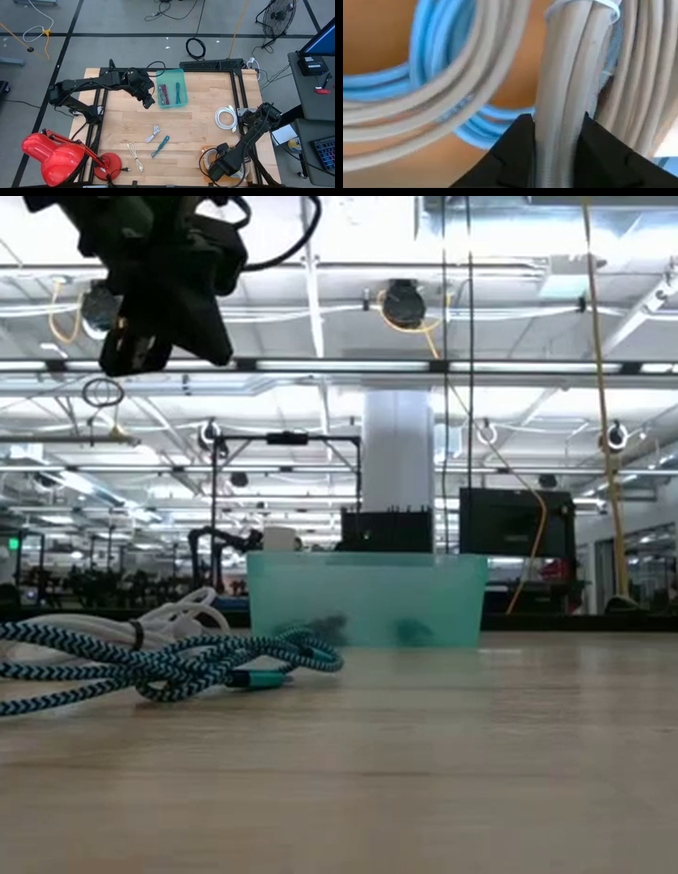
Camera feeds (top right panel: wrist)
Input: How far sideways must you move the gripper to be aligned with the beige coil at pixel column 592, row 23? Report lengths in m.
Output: About 0.011 m to the right, I think.
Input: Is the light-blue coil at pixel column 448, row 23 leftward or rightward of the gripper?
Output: It's left for the light-blue coil at pixel column 448, row 23.
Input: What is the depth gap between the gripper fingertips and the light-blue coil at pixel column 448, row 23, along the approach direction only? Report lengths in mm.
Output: 43 mm along the approach axis.
